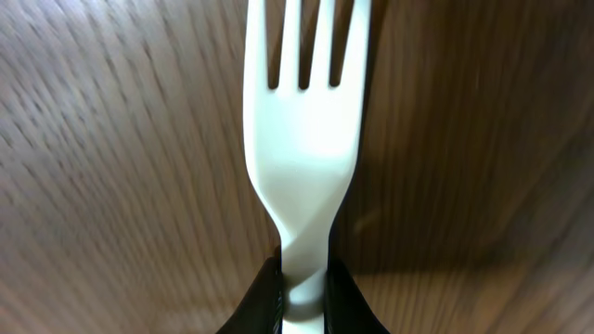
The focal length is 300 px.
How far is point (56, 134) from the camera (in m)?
0.071
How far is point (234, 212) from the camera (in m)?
0.085
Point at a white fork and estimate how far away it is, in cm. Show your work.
Position in the image: (302, 123)
Opposite edges: (246, 160), (353, 168)
Span in pixels = sqrt((353 - 246)**2 + (168 - 160)**2) = 107 px
Physical span ~ 2.6 cm
Distance = focal length * physical span / span in pixels = 300 * 2.6 / 107 = 7.3 cm
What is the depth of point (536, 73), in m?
0.062
